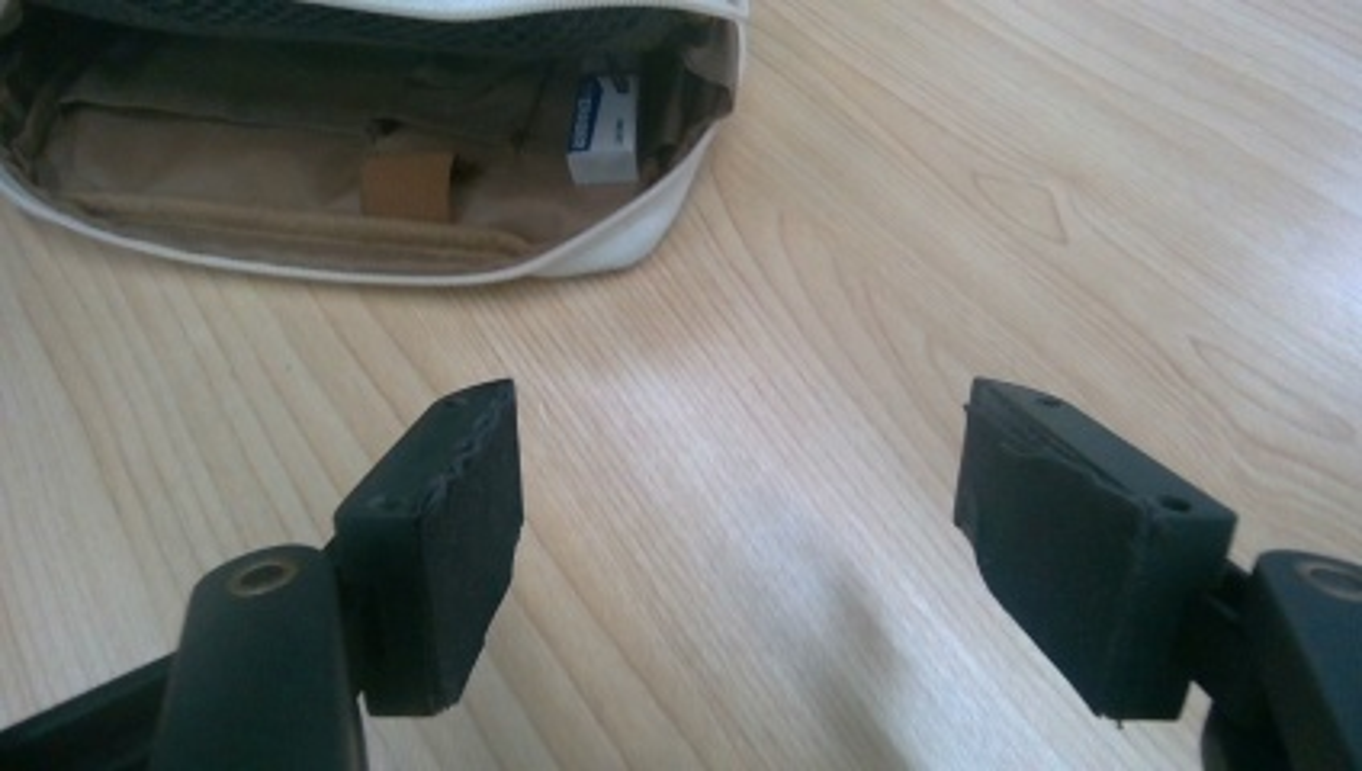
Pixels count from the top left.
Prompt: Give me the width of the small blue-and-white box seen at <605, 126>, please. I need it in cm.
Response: Probably around 1.7cm.

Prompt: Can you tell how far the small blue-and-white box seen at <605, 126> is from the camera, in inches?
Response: Estimated at 7.3in.

